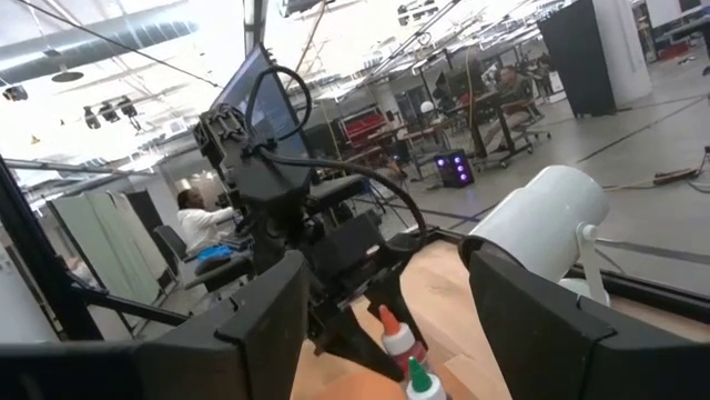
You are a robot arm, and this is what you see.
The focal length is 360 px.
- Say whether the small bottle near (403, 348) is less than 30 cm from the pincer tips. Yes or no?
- yes
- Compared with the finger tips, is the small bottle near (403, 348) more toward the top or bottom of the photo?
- bottom
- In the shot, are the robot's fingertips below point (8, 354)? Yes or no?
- no
